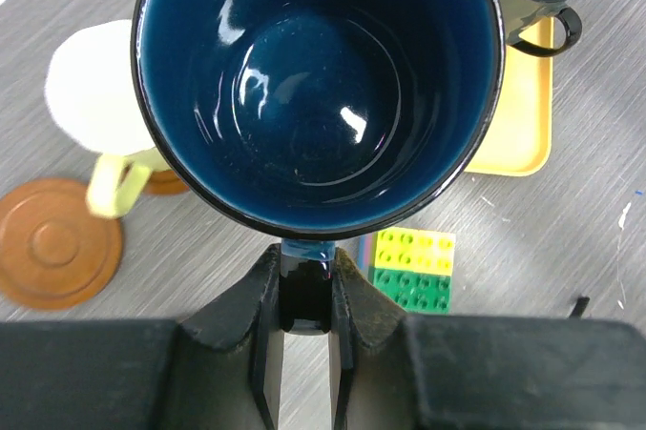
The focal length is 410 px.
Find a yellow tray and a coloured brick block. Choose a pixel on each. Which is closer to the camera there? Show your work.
Yellow tray: at (514, 148), depth ≈ 40.2 cm
Coloured brick block: at (416, 251), depth ≈ 32.5 cm
Compare the depths: 32.5 < 40.2
Closer: coloured brick block
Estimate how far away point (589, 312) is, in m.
0.402
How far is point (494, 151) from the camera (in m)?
0.400
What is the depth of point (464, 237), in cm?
39.3
